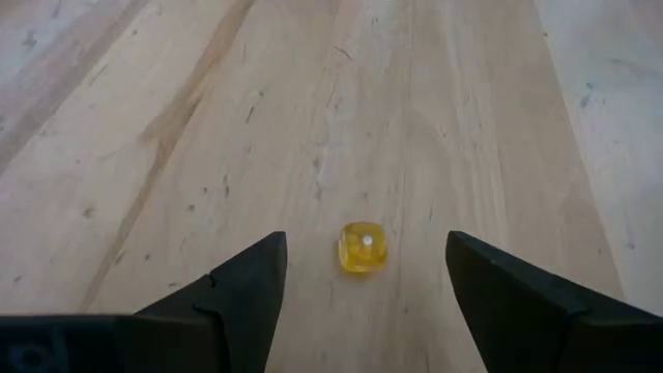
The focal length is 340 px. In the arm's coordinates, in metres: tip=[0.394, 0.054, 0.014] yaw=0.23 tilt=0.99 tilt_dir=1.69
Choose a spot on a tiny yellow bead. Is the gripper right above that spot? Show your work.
Tiny yellow bead: pixel (363, 241)
Where the gripper would land: (363, 248)
Offset right in the picture: about 0.000 m
Offset up in the picture: about 0.003 m
Picture right, in the arm's axes = (cos(yaw), sin(yaw)) = (cos(0.23), sin(0.23)) = (0.974, 0.228)
Picture up, in the arm's axes = (-sin(yaw), cos(yaw)) = (-0.228, 0.974)
Move = offset right * picture right + offset up * picture up = 0.000 * (0.974, 0.228) + 0.003 * (-0.228, 0.974) = (-0.001, 0.003) m
New position = tip + move = (0.394, 0.054) + (-0.001, 0.003) = (0.393, 0.057) m
Length of the move = sqrt((-0.001)^2 + 0.003^2) = 0.003 m
Lined up (within 0.02 m)? 0.003 < 0.02, so yes
